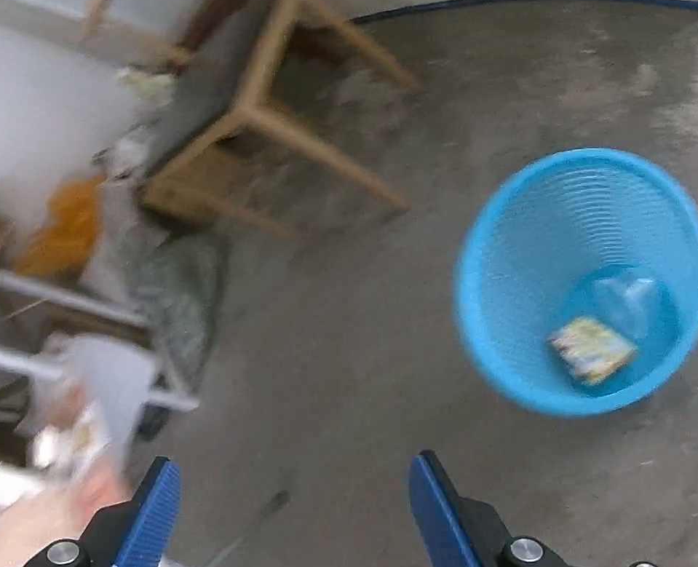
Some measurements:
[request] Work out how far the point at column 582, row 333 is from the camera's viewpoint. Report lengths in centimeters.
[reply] 45.2 cm
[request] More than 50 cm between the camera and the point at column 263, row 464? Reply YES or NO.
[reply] YES
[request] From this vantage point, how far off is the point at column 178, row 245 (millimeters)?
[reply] 1333 mm
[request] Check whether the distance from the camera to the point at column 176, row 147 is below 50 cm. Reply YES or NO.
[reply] NO
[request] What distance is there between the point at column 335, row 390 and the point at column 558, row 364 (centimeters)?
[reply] 46.2 cm
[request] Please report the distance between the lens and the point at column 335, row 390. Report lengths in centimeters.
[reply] 83.5 cm
